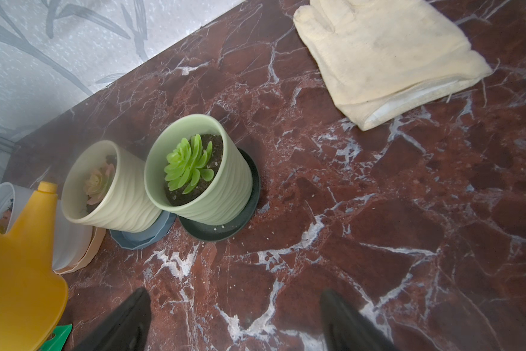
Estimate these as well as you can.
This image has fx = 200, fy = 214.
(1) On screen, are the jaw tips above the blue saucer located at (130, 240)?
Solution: No.
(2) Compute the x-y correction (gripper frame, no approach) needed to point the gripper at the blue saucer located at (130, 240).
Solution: 6.5 in to the left, 5.2 in down.
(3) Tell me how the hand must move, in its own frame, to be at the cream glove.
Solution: 7.6 in to the right, 4.2 in up, 8.9 in forward.
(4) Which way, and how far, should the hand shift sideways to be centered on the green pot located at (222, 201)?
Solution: 0.6 in to the left.
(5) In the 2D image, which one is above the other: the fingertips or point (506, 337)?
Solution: The fingertips.
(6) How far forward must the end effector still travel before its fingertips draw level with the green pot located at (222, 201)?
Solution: 4.5 in.
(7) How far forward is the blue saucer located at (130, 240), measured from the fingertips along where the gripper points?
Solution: 7.2 in.
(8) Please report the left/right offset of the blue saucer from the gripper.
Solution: 6.5 in to the left.
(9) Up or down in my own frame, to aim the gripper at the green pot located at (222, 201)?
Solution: Down.
